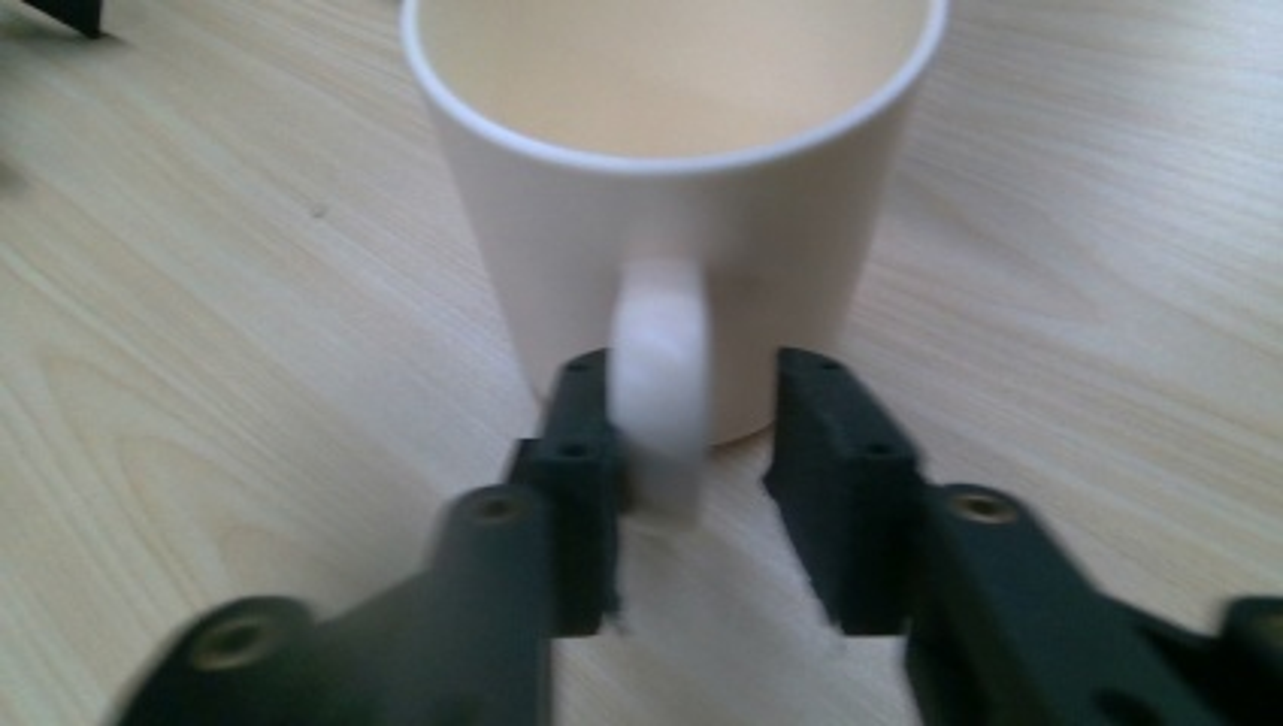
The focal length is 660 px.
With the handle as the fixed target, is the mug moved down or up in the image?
Down.
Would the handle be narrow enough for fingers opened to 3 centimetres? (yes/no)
Yes.
